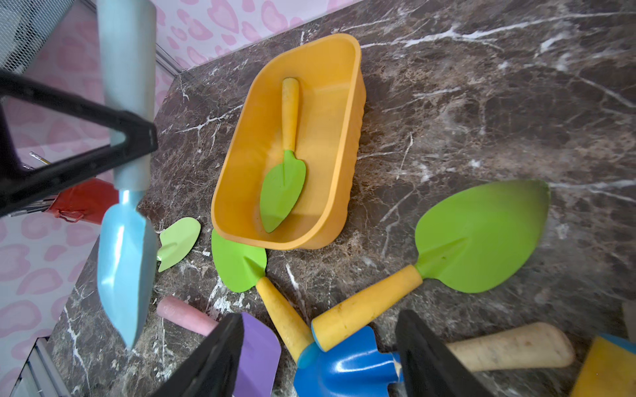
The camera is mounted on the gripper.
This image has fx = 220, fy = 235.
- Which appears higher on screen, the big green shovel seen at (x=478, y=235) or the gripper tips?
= the big green shovel seen at (x=478, y=235)
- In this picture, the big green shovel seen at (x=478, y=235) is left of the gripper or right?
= right
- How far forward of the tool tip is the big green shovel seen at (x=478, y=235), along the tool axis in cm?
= 9.2
